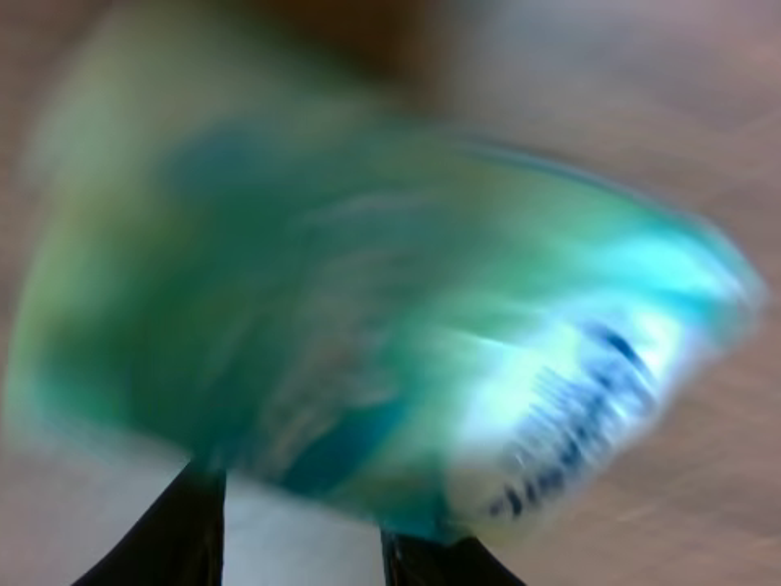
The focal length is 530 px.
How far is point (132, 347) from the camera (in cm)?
9.0
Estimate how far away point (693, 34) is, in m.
0.07
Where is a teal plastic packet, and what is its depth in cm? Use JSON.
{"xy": [355, 301], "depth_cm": 8.3}
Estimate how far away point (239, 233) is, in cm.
7.9
